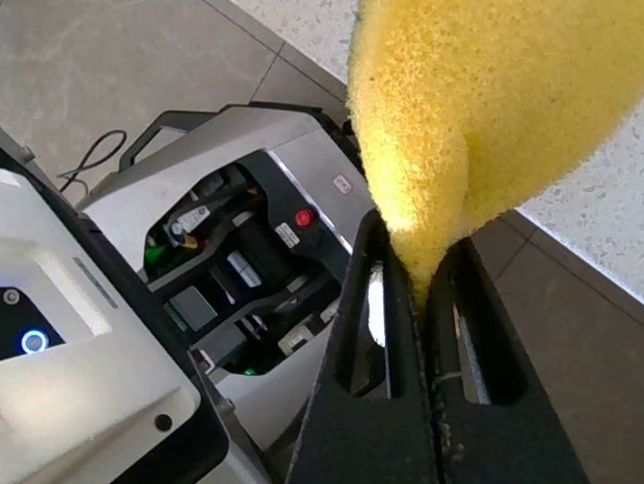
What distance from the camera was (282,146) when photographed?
1.105m

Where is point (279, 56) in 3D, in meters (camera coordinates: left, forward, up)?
(0.109, 1.435, 0.450)

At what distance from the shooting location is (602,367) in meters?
1.268

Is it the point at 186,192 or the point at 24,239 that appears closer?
the point at 24,239

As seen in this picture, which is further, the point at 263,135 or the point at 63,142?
the point at 63,142

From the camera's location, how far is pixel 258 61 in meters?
1.458

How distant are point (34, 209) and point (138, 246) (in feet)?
3.305

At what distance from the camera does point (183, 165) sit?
4.073 ft

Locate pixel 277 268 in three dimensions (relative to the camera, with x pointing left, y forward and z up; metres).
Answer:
(0.099, 1.250, -0.059)

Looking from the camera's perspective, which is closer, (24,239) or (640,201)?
(640,201)

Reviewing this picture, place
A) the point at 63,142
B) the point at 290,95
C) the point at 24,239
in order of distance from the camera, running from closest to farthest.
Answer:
the point at 24,239 < the point at 290,95 < the point at 63,142

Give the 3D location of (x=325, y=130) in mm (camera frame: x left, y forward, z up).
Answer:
(-3, 1061, 200)

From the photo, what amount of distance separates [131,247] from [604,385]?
44.14 inches

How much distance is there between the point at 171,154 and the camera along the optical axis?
49.93 inches

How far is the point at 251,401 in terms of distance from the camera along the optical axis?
1256 mm

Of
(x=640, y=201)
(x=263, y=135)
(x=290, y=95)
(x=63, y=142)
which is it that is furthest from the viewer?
(x=63, y=142)

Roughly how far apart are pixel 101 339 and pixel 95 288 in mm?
67

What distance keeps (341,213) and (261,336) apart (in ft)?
1.175

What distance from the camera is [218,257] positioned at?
48.83 inches

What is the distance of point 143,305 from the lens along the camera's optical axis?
0.453 metres

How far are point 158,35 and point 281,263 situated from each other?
76.3cm

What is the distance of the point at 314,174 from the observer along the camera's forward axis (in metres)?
1.101

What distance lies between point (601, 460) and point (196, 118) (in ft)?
3.915
